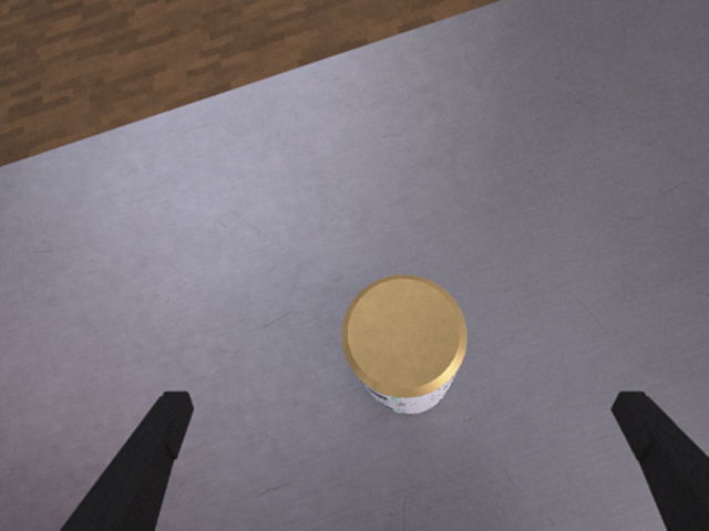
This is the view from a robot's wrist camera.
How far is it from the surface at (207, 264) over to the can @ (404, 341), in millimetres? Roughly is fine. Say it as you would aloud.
Two hundred thirty-two millimetres.
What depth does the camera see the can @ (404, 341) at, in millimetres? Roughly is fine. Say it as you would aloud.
Two hundred forty-one millimetres.
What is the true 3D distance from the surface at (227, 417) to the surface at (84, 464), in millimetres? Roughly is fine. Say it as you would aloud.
One hundred fifteen millimetres.
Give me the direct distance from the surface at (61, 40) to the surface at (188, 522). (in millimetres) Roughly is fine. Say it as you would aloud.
Two thousand eighty millimetres.
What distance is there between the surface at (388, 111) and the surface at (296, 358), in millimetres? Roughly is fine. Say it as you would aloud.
Two hundred forty-six millimetres.
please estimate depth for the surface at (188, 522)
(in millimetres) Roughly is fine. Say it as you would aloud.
Three hundred thirty-five millimetres.
